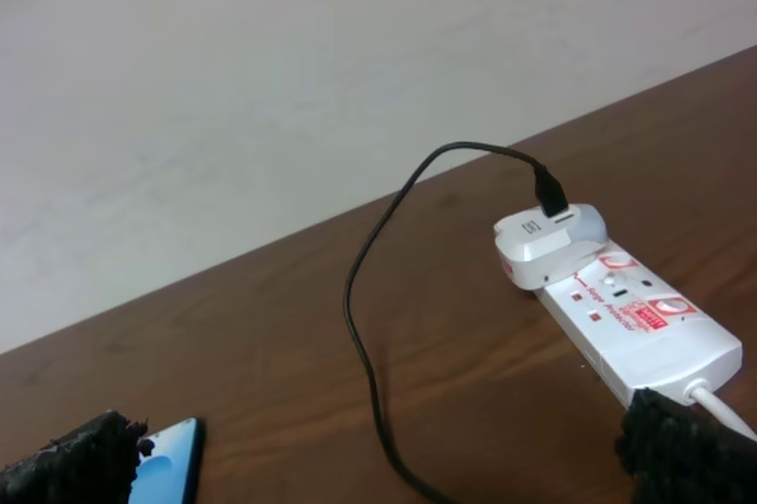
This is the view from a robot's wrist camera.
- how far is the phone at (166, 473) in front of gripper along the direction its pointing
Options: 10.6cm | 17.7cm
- 17.7cm
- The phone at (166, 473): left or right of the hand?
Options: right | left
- left
